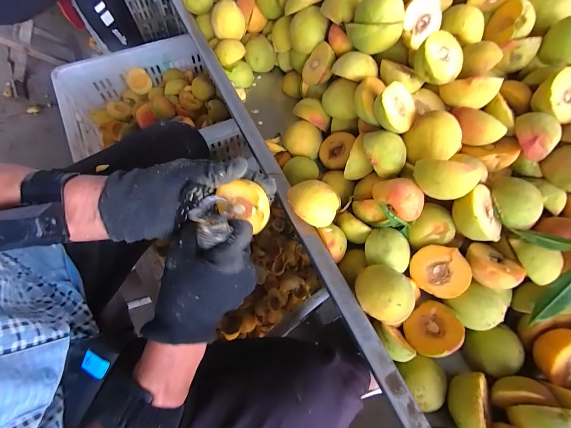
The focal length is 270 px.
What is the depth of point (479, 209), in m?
0.298
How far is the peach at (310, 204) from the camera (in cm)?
33.6
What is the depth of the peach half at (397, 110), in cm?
33.9
